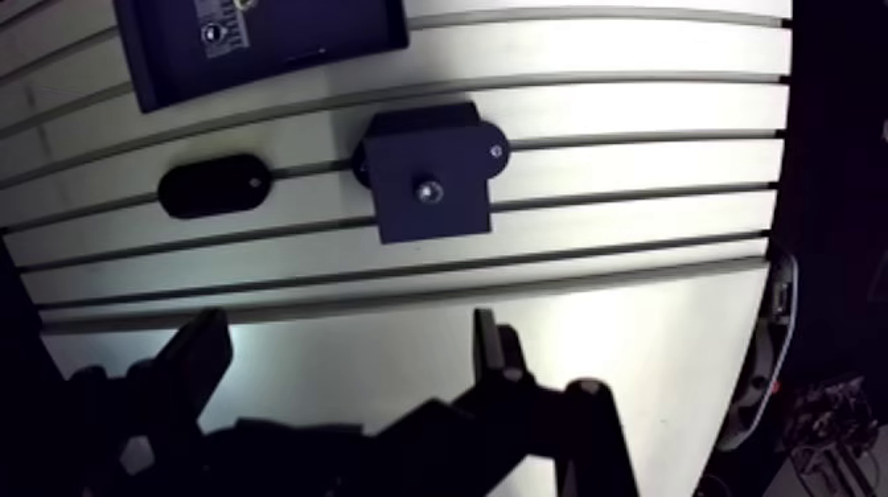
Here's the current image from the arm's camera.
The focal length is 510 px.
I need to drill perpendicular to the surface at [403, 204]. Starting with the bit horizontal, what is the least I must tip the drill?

About 87°

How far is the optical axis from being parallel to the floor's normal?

About 26°

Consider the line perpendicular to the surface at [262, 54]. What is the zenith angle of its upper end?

About 1°

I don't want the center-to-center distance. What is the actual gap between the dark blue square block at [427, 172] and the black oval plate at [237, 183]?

About 66 millimeters

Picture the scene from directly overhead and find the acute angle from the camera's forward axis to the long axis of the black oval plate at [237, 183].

About 86°

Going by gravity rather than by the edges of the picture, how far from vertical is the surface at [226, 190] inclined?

About 72°

